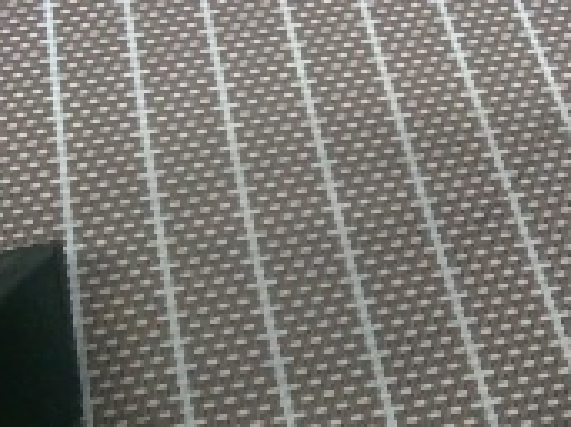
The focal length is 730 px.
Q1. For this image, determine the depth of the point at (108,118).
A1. Approximately 11.5cm.

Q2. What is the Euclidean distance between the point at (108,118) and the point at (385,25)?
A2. Somewhere around 4.6cm.

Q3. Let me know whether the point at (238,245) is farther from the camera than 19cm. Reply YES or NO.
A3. NO

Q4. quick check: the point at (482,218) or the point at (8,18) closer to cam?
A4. That's the point at (482,218).

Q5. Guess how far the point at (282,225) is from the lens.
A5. Around 10.5cm.

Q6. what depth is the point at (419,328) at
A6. Looks like 9.7cm.

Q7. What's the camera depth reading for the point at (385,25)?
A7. The depth is 11.9cm.

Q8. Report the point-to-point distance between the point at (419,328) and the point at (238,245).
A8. Straight line: 2.8cm.

